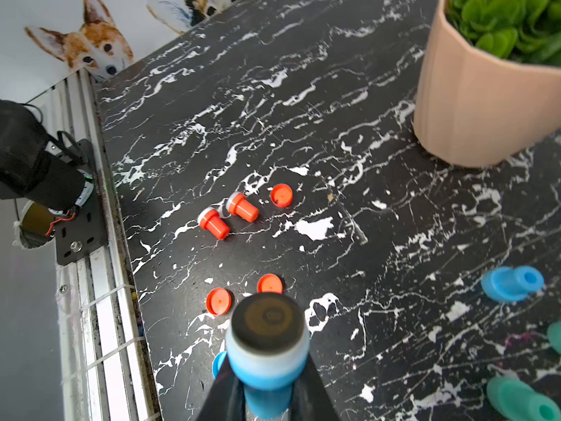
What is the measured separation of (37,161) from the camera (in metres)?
0.27

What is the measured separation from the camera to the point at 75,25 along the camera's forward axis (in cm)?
43.7

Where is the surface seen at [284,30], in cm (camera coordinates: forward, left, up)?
(40.9, -0.5, 28.1)

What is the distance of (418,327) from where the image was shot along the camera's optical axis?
216 mm

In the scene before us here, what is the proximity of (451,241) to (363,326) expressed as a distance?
11.5 centimetres

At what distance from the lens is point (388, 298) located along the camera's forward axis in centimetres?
22.9

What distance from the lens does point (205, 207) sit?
11.99 inches

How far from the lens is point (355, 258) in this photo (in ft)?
0.81

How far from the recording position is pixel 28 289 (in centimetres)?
30.1

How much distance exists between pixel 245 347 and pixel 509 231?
281mm

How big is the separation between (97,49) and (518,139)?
68.1 centimetres

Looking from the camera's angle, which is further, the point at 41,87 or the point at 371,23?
the point at 41,87

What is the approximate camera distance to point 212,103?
37.6cm

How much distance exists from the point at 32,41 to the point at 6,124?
0.32 meters

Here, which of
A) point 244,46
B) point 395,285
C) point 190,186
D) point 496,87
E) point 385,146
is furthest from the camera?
point 244,46

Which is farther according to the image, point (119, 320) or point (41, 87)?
point (41, 87)

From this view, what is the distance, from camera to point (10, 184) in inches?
9.96

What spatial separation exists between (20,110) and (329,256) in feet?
1.23

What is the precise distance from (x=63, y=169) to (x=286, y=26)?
39.5 centimetres

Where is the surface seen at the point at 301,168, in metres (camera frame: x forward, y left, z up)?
(0.300, -0.025, 0.048)

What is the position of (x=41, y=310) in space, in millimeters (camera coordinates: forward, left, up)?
(287, 301, -117)

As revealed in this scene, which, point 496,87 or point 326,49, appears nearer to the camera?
point 496,87

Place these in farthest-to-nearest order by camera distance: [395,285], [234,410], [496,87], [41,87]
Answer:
[41,87], [395,285], [496,87], [234,410]
